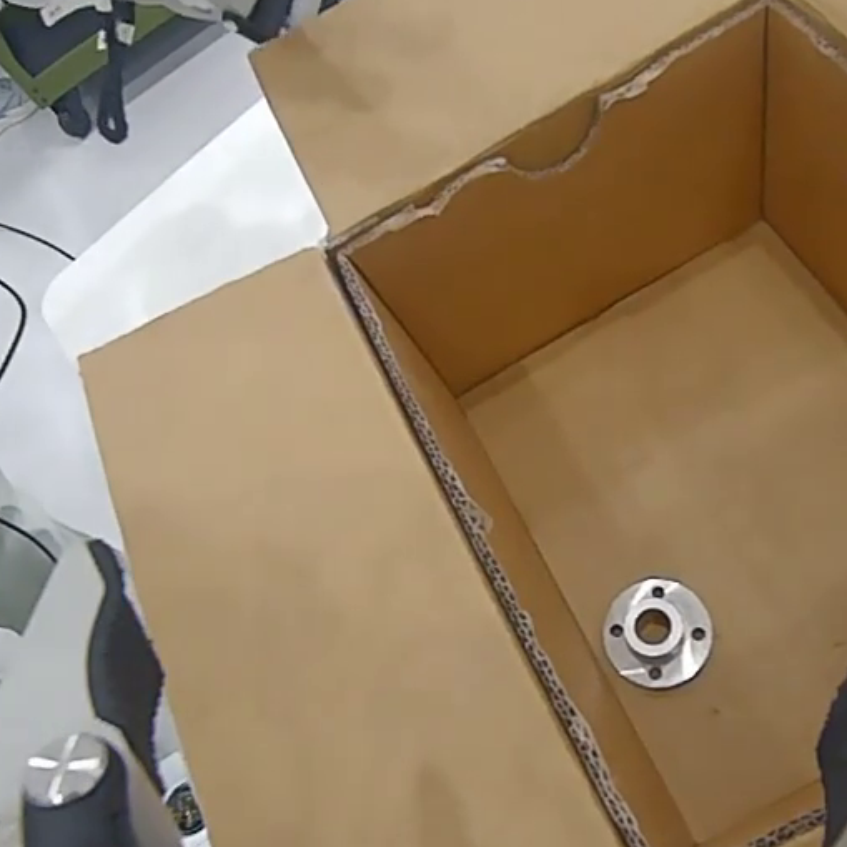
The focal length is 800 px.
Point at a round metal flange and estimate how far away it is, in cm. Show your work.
Position in the image: (661, 638)
Endpoints: (619, 673), (696, 596)
Apparent span = sqrt((696 - 619)^2 + (673 - 596)^2) = 109 px
True span: about 5.5 cm
Distance from the camera = focal length * true span / apparent span = 800 * 5.5 / 109 = 40.4 cm
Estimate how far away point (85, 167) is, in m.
1.655
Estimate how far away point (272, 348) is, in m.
0.340
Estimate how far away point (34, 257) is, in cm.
159.9
